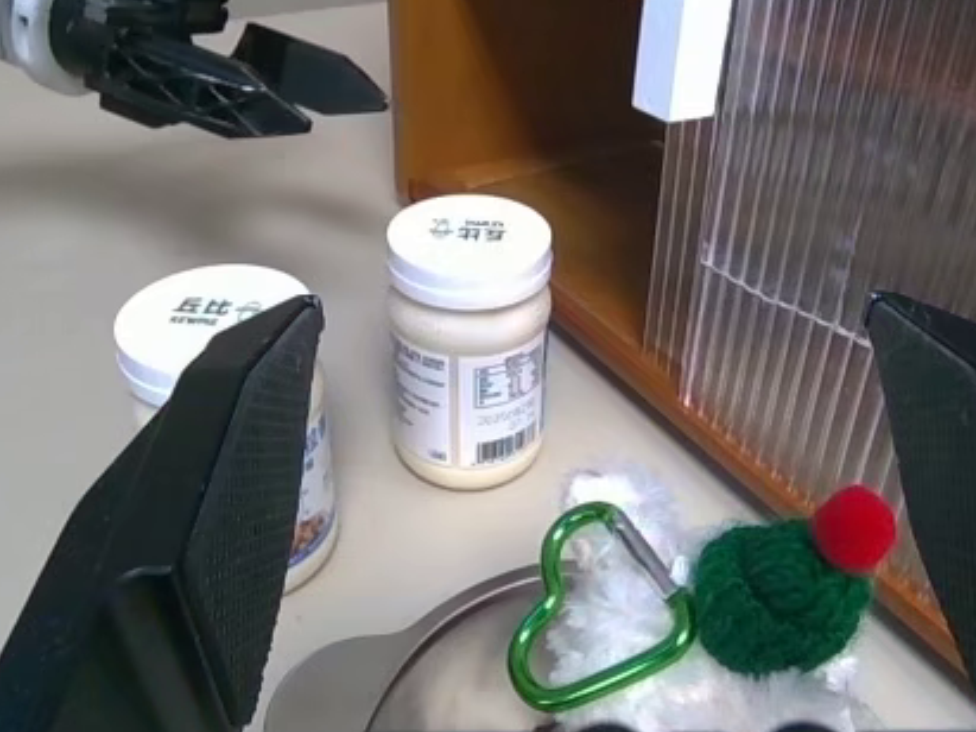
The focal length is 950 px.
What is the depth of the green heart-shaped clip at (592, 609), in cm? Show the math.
True size ≈ 4.1 cm
Opposite edges: (511, 678), (657, 556)
Apparent size = √((657 − 511)² + (678 − 556)²) = 190 px
Depth = focal length × true size / apparent size = 950 × 4.1 / 190 = 20.5 cm
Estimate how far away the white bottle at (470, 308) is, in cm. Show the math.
True size ≈ 10.2 cm
Opposite edges: (470, 196), (470, 488)
Apparent size = 488 − 196 = 292 px
Depth = focal length × true size / apparent size = 950 × 10.2 / 292 = 33.2 cm
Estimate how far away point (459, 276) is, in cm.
29.6
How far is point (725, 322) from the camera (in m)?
0.315
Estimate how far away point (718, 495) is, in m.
0.331
